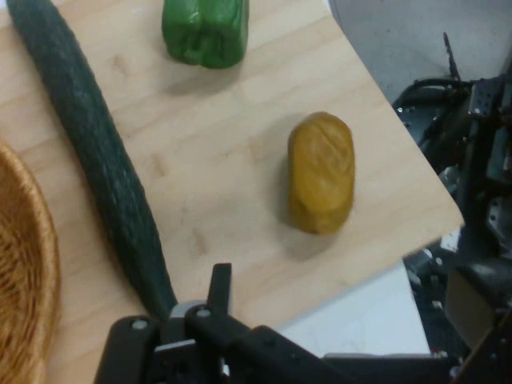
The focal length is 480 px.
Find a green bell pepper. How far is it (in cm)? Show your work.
Position in the image: (205, 30)
Edges: (162, 34), (247, 34)
Apparent span = 247 − 162 = 85 px
Real span ≈ 6.7 cm
Distance = focal length × real span / apparent span = 480 × 6.7 / 85 = 37.8 cm
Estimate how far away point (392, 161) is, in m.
0.390
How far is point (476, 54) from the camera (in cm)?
104.3
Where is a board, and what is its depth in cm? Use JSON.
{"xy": [241, 121], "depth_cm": 40.0}
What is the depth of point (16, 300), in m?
0.354
